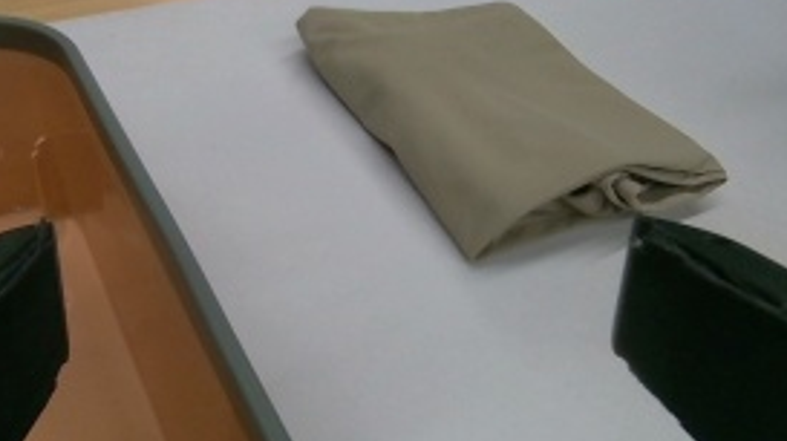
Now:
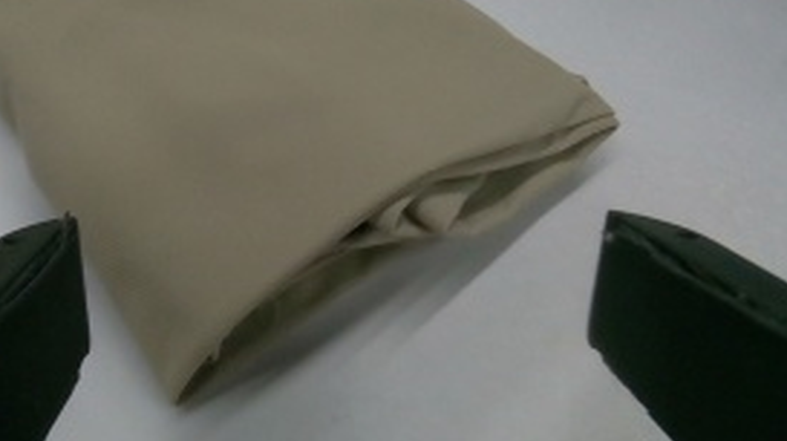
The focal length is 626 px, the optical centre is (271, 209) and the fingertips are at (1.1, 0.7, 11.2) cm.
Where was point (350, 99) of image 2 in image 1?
[575, 130]
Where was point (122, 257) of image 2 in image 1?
[460, 177]
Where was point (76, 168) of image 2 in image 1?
[426, 134]
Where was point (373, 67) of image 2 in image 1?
[583, 120]
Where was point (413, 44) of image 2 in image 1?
[605, 114]
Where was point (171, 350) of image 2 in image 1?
[484, 223]
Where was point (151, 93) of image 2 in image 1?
[462, 107]
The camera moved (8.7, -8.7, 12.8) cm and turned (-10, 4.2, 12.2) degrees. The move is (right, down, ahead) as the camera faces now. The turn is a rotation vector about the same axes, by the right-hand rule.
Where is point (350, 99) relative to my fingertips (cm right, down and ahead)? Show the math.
Match in image 1: (575, 130)
Lens distortion: small
Without the rotation = (575, 130) rotated by (10, -4.2, -12.2) degrees = (498, -39)
Disparity in x = 498 - 350 = 148 px
Pixels from centre = 498 - 271 = 227 px
Depth = (focal length · move right - pixels from centre · move ahead) / disparity = (626 · 8.7 - 227 · 12.8) / 148 = (5446.2 - 2905.6) / 148 = 2540.6 / 148 = 17.2 cm
Right of the camera = (x - centre x) · depth / focal length = (350 - 271) · 17.2 / 626 = 2.2 cm
Down from the camera = (y - centre y) · depth / focal length = (99 - 209) · 17.2 / 626 = -3.0 cm
From the fingertips = (right, down, depth) - fingertips = (2.2, -3.0, 17.2) - (1.1, 0.7, 11.2) = (1.1, -3.7, 6.0) cm
Between the fingers? no
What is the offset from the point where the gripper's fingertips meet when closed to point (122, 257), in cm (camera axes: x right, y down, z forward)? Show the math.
Match in image 1: (460, 177)
Lens distortion: small
Without the rotation = (460, 177) rotated by (10, -4.2, -12.2) degrees = (393, 32)
Disparity in x = 393 - 122 = 271 px
Pixels from centre = 393 - 271 = 122 px
Depth = (focal length · move right - pixels from centre · move ahead) / disparity = (626 · 8.7 - 122 · 12.8) / 271 = (5446.2 - 1561.6) / 271 = 3884.6 / 271 = 14.3 cm
Right of the camera = (x - centre x) · depth / focal length = (122 - 271) · 14.3 / 626 = -3.4 cm
Down from the camera = (y - centre y) · depth / focal length = (257 - 209) · 14.3 / 626 = 1.1 cm
From the fingertips = (right, down, depth) - fingertips = (-3.4, 1.1, 14.3) - (1.1, 0.7, 11.2) = (-4.5, 0.4, 3.1) cm
Between the fingers? no
